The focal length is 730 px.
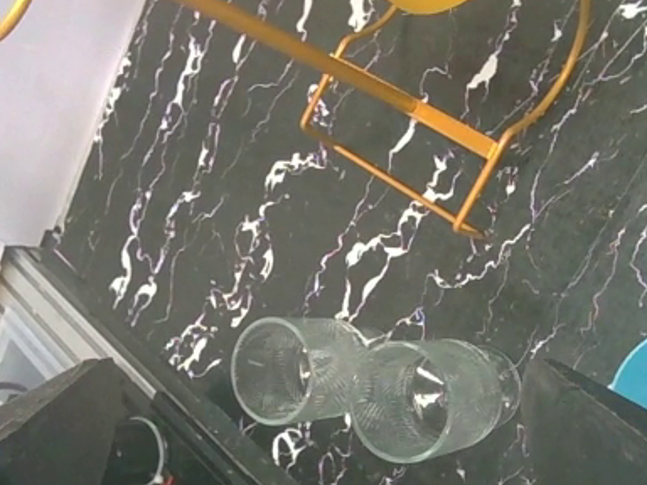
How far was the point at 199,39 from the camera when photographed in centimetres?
68.8

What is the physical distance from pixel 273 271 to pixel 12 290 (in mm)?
396

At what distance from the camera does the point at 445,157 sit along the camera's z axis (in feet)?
1.73

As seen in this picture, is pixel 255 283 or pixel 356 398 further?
pixel 255 283

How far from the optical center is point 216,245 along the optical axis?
2.149ft

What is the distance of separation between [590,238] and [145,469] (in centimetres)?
42.5

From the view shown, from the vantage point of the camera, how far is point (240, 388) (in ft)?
1.56

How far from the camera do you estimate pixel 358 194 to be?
1.864 feet

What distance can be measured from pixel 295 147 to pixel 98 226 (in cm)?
26.6

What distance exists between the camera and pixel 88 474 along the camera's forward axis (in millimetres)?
128

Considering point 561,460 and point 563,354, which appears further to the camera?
point 563,354

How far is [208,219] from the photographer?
66.3 cm

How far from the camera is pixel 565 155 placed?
47.5 centimetres

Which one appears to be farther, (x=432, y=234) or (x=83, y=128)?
(x=83, y=128)

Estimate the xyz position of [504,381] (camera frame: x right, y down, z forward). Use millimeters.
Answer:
(120, 93, 480)

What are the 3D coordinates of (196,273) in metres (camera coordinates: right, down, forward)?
(-0.116, 0.029, 0.668)

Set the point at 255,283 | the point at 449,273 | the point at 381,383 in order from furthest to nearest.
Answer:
the point at 255,283 > the point at 449,273 > the point at 381,383

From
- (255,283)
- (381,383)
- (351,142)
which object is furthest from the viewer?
(255,283)

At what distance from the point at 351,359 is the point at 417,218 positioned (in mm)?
126

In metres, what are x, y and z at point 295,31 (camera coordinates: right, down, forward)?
(-0.023, -0.176, 0.619)

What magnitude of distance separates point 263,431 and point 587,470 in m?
0.52

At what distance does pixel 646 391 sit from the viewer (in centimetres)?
29.5

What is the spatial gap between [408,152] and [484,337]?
0.15m
